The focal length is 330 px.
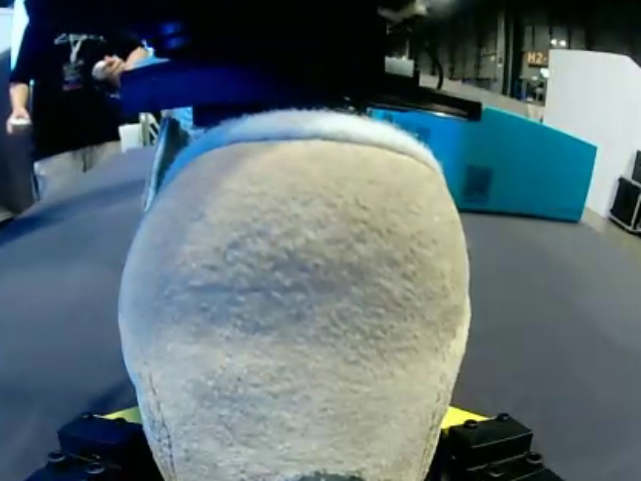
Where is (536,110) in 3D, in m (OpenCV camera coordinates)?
(4.137, -2.618, 4.852)

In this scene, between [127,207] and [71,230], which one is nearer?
[71,230]

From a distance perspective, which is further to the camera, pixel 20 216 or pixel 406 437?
pixel 20 216

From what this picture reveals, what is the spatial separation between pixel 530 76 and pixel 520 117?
666.8 cm

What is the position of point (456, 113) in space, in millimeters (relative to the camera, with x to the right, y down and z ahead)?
(44, -42, 94)

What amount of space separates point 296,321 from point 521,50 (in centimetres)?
728.3

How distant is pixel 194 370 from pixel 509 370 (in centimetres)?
17.6

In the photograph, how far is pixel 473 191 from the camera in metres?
0.39

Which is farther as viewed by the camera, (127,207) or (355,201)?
(127,207)

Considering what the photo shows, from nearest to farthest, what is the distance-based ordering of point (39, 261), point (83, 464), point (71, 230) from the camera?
point (83, 464) → point (39, 261) → point (71, 230)

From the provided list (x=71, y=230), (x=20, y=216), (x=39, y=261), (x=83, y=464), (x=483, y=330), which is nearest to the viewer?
(x=83, y=464)

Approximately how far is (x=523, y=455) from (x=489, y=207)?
0.40m

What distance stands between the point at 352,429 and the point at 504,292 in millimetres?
229

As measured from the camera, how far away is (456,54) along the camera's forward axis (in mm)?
5670

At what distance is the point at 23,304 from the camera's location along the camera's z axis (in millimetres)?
173

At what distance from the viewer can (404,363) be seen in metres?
0.06

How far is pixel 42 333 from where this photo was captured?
150mm

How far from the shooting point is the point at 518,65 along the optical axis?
4.87m

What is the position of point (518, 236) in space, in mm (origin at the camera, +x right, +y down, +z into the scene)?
(239, -12, 341)

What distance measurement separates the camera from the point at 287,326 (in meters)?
0.05

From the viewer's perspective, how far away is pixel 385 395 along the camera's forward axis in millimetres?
55

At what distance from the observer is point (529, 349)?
17.1 cm

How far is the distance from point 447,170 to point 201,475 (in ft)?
1.35
